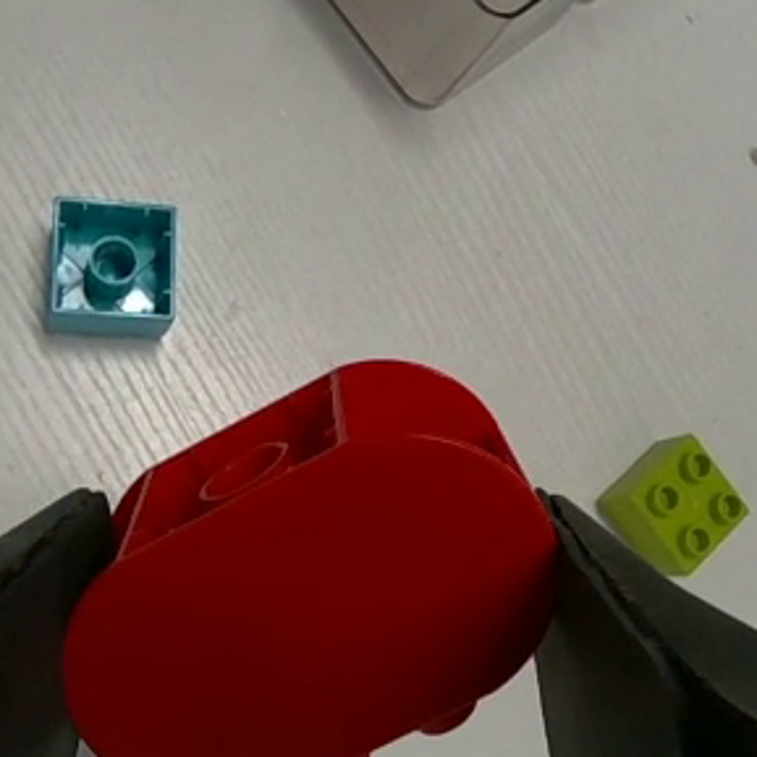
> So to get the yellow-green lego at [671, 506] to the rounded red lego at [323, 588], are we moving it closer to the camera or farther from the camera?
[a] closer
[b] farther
[a]
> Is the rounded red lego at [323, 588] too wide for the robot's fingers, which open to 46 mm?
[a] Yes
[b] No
[a]
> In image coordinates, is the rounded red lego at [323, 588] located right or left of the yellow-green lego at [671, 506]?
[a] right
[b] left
[b]
